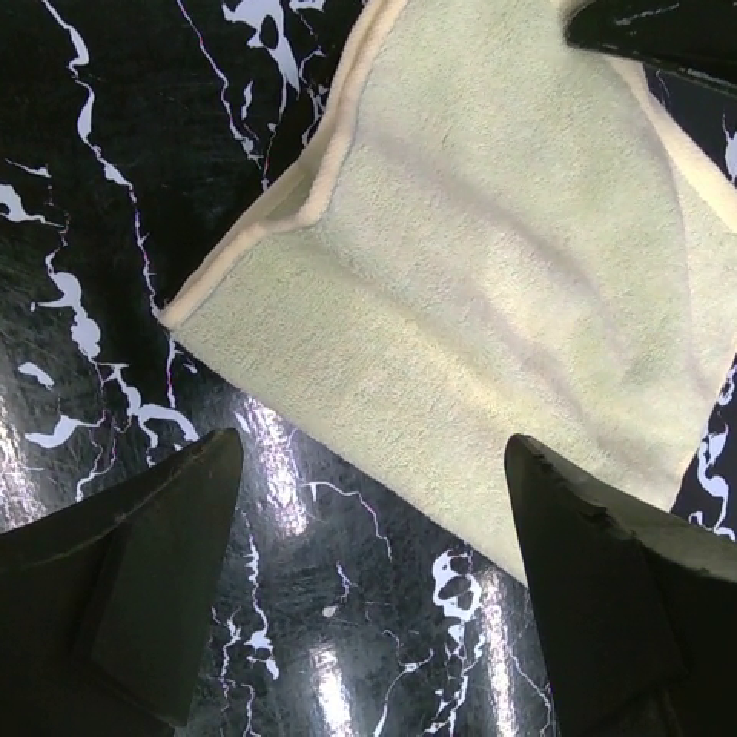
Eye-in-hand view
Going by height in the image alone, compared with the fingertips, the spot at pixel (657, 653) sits lower.
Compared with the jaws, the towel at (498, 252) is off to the right.
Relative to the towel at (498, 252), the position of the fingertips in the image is lower.
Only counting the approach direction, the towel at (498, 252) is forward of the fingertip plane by 94 mm.
